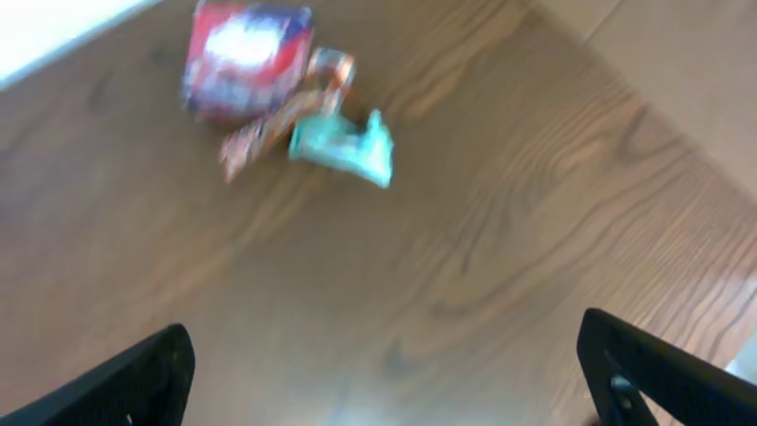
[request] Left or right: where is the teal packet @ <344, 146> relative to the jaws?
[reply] Left.
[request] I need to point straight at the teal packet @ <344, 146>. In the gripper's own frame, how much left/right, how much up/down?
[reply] 3.5 centimetres left, 3.7 centimetres down.
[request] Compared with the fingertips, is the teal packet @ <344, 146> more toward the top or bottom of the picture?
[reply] Top.
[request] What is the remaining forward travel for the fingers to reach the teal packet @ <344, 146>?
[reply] 33.5 centimetres.
